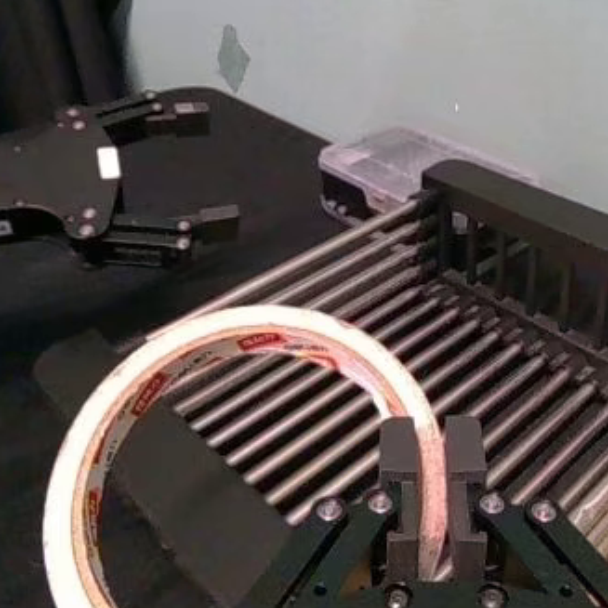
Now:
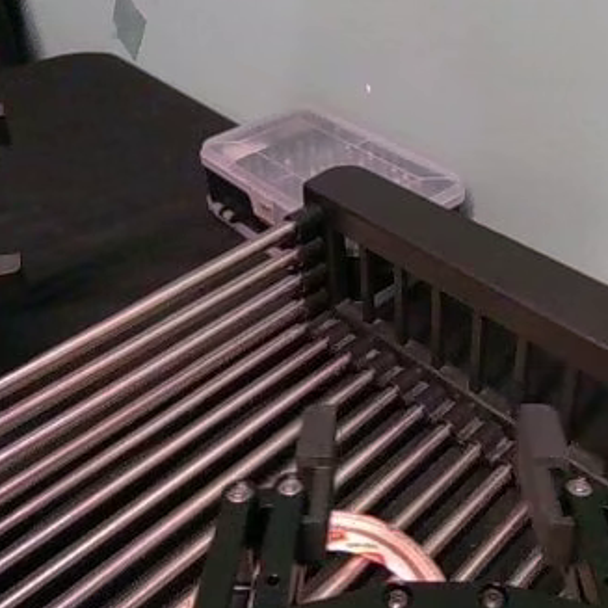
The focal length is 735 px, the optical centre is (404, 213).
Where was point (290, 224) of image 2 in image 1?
[413, 202]
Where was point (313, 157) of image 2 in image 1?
[412, 161]
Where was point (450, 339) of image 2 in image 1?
[541, 296]
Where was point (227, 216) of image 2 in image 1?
[341, 211]
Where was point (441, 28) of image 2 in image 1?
[523, 55]
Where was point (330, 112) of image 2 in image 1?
[420, 129]
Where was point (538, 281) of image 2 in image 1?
out of view
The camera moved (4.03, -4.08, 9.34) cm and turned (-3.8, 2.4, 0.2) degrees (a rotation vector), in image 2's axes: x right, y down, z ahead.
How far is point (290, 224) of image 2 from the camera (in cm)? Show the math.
Match in image 1: (413, 202)
Lens distortion: small
Corrected for the turn = (413, 202) rotated by (3.8, -2.4, -0.2) degrees = (382, 153)
Disparity in x = 382 - 290 = 92 px
Pixels from centre = 382 - 404 = -22 px
Depth = (focal length * move right - pixels from centre * move ahead) / disparity = (735 * 4.03 - (-22) * 9.34) / 92 = (2962.05 - (-205.48)) / 92 = 3167.53 / 92 = 34.4 cm
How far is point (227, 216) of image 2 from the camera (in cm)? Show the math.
Match in image 1: (341, 211)
Lens distortion: small
Corrected for the turn = (341, 211) rotated by (3.8, -2.4, -0.2) degrees = (310, 162)
Disparity in x = 310 - 227 = 83 px
Pixels from centre = 310 - 404 = -94 px
Depth = (focal length * move right - pixels from centre * move ahead) / disparity = (735 * 4.03 - (-94) * 9.34) / 83 = (2962.05 - (-877.96)) / 83 = 3840.01 / 83 = 46.3 cm
